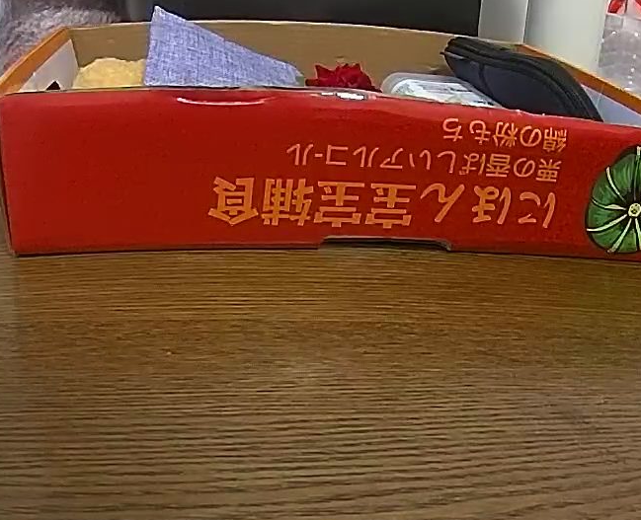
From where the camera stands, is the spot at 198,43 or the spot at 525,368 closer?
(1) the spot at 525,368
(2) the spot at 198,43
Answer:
(1)
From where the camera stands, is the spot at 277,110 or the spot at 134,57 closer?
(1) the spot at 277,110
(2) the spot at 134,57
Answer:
(1)
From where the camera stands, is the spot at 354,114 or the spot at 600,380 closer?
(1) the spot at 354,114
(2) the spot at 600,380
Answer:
(2)
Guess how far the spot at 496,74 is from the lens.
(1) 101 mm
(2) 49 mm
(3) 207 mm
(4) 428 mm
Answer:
(4)
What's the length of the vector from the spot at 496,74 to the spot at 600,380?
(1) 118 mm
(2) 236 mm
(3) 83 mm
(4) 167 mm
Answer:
(2)
